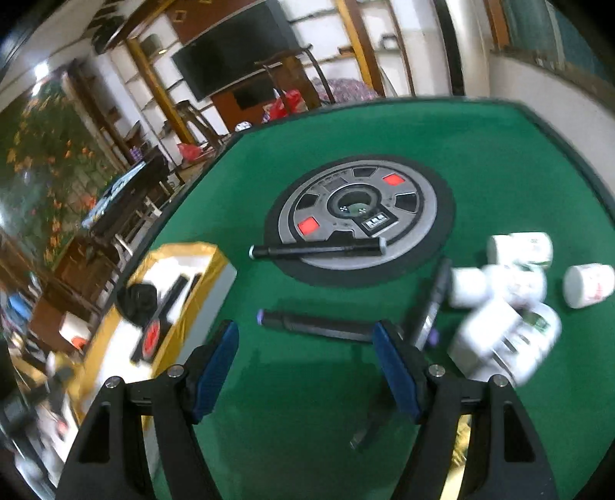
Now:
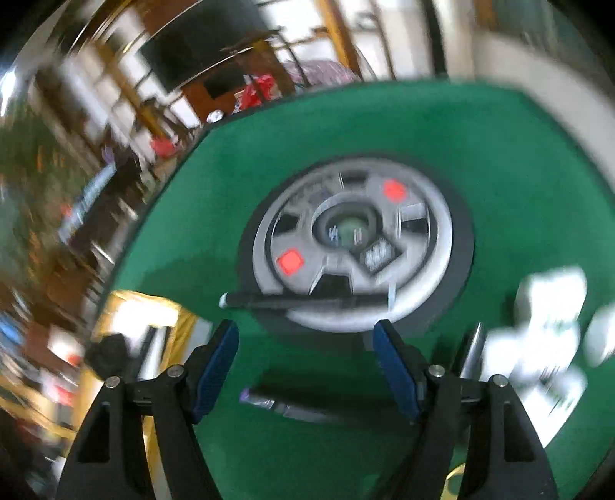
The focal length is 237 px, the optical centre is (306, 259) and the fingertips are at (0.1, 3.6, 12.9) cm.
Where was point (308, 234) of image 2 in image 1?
[324, 207]
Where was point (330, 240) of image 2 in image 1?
[340, 211]
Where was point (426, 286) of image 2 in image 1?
[412, 241]
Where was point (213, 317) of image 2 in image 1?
[240, 265]
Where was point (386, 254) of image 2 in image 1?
[383, 221]
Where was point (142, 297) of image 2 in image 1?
[180, 247]
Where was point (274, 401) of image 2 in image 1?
[284, 318]
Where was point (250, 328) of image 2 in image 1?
[271, 270]
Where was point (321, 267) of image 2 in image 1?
[332, 228]
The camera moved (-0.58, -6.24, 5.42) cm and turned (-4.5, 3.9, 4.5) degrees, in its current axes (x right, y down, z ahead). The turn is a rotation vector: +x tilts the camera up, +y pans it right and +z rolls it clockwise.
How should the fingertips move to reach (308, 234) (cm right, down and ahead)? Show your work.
Same point in image 1: (324, 207)
Lens distortion: small
Corrected for the turn = (324, 207) rotated by (4.5, -3.9, -4.5) degrees = (303, 187)
Disparity in y = 187 − 234 = -47 px
Pixels from centre = 187 − 259 = -72 px
Depth = (focal length × move down − pixels from centre × move ahead) ÷ disparity = (237 × (-6.24) − (-72) × 5.42) ÷ (-47) = (-1478.88 − (-390.24)) ÷ (-47) = -1088.64 ÷ (-47) = 23.2 cm
Right of the camera = (x − centre x) × depth ÷ focal length = (308 − 306) × 23.2 ÷ 237 = 0.2 cm
Down from the camera = (y − centre y) × depth ÷ focal length = (234 − 259) × 23.2 ÷ 237 = -2.4 cm
Offset = (right, down, depth) − fingertips = (0.2, -2.4, 23.2) − (0.1, 3.6, 12.9) = (0.1, -6.0, 10.3) cm
Between the fingers? no
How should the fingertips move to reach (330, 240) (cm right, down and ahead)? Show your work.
Same point in image 1: (340, 211)
Lens distortion: small
Corrected for the turn = (340, 211) rotated by (4.5, -3.9, -4.5) degrees = (320, 190)
Disparity in y = 190 − 240 = -50 px
Pixels from centre = 190 − 259 = -69 px
Depth = (focal length × move down − pixels from centre × move ahead) ÷ disparity = (237 × (-6.24) − (-69) × 5.42) ÷ (-50) = (-1478.88 − (-373.98)) ÷ (-50) = -1104.9 ÷ (-50) = 22.1 cm
Right of the camera = (x − centre x) × depth ÷ focal length = (330 − 306) × 22.1 ÷ 237 = 2.2 cm
Down from the camera = (y − centre y) × depth ÷ focal length = (240 − 259) × 22.1 ÷ 237 = -1.8 cm
Offset = (right, down, depth) − fingertips = (2.2, -1.8, 22.1) − (0.1, 3.6, 12.9) = (2.1, -5.4, 9.2) cm
Between the fingers? no
